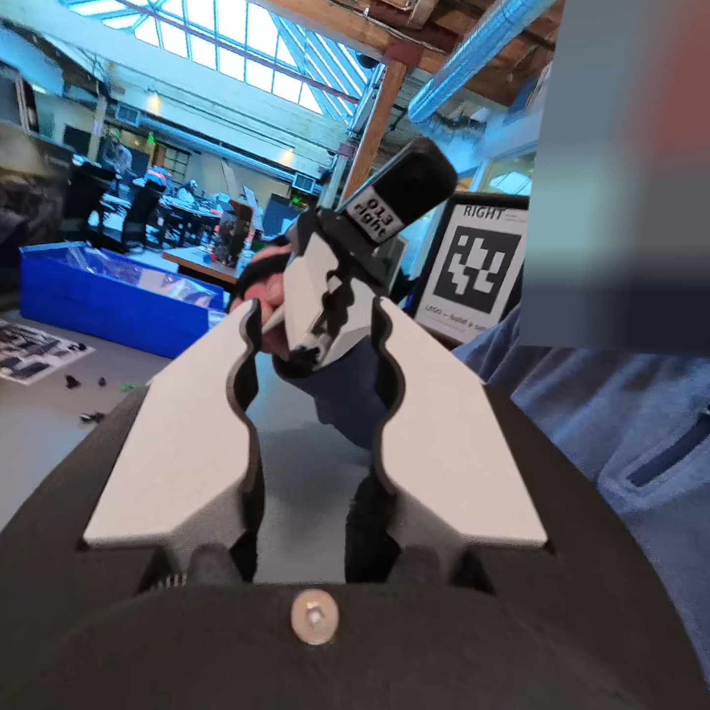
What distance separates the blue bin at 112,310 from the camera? Estimated at 57 cm.
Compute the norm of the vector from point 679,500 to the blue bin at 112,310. 67 cm or so.
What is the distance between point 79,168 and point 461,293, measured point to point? I get 219 cm.
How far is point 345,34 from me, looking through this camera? Approximately 369 cm.
